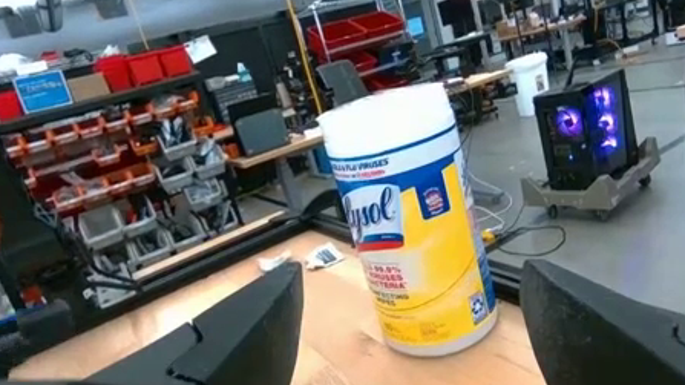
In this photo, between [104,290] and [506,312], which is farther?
[104,290]

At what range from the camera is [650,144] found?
2510 mm

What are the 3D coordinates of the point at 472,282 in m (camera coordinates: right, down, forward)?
(0.105, 0.072, 0.394)

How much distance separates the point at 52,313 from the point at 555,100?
2.42 meters

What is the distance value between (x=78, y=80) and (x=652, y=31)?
463.2cm

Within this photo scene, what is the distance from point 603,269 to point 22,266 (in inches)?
77.17

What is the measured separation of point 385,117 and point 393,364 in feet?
0.70

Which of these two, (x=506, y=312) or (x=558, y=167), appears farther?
(x=558, y=167)

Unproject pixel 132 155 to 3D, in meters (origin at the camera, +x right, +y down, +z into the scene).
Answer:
(-1.108, -0.195, 2.666)

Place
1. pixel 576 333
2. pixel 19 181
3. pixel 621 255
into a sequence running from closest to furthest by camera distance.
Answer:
1. pixel 576 333
2. pixel 19 181
3. pixel 621 255

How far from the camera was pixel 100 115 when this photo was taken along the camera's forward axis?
8.005ft

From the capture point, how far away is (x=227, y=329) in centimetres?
7.2

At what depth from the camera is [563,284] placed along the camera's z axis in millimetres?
87

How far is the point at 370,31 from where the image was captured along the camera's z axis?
3.91 metres

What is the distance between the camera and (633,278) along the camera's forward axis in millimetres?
1804

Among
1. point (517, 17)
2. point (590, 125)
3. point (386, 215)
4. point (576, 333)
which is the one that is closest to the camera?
point (576, 333)

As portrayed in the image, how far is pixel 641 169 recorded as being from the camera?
239.5 centimetres

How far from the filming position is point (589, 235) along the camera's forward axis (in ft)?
7.31

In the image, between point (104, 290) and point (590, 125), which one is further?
point (590, 125)

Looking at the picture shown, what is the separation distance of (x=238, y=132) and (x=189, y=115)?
0.42 m

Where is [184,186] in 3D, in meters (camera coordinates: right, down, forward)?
(-0.791, -0.031, 2.530)

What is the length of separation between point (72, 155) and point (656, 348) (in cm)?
281.7

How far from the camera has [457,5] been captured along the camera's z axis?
4.78 metres
